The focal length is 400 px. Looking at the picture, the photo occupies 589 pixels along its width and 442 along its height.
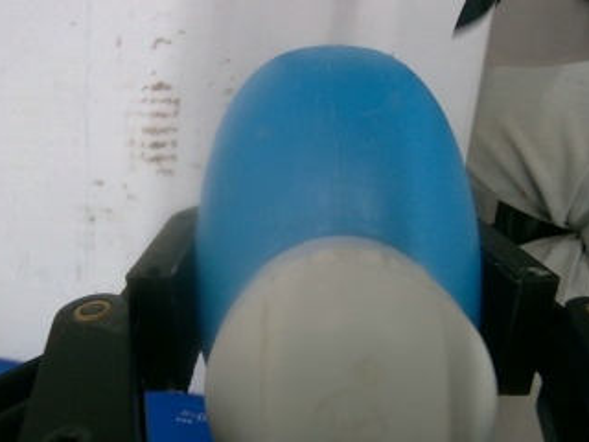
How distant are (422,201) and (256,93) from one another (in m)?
0.04

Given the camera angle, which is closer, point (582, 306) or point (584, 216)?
point (582, 306)

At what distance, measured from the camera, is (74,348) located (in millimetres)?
63

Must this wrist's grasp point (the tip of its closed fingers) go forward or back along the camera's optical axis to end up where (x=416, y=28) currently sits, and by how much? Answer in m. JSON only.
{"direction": "forward", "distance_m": 0.177}

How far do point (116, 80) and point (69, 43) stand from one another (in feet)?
0.16

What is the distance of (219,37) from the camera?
0.30m

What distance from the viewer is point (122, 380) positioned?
0.188ft

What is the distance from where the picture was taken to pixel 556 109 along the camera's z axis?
1.343 ft

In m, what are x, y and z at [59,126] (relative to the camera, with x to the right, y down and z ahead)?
(-0.193, -0.078, 0.320)

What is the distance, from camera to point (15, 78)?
1.035 ft

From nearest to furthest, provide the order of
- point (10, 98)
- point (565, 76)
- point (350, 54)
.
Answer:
1. point (350, 54)
2. point (10, 98)
3. point (565, 76)

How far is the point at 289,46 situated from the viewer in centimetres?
29.8

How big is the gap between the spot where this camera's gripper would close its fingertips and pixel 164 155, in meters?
0.24

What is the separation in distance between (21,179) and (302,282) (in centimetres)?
35.8

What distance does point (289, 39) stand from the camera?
29.7 cm

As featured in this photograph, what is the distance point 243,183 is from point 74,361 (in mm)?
43

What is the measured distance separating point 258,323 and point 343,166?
34 mm

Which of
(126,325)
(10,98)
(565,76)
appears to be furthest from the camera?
(565,76)

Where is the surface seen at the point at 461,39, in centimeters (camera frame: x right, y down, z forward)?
(12.0, -13.1, 29.1)

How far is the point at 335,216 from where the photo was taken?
7.4 cm

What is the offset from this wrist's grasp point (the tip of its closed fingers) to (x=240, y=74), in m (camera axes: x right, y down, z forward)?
(-0.048, -0.119, 0.190)

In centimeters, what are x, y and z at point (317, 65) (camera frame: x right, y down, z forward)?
(0.5, -3.5, 9.0)

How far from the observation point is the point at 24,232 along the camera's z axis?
13.30 inches

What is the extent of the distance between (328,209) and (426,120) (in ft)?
0.10

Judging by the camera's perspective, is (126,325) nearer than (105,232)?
Yes

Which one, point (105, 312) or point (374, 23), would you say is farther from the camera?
point (374, 23)

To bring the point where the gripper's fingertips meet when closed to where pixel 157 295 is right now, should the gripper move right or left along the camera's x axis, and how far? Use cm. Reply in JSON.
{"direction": "left", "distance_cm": 3.2}
